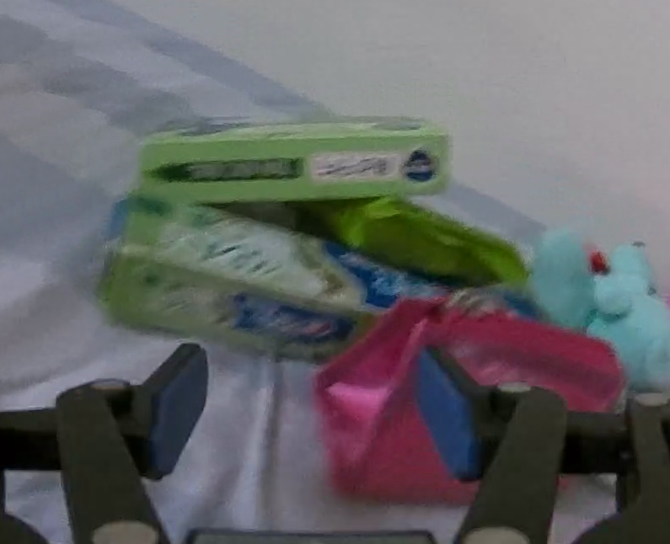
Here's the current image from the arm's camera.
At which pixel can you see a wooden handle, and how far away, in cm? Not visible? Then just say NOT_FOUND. NOT_FOUND
Point to a green box. Not visible? Then just say NOT_FOUND. <292, 164>
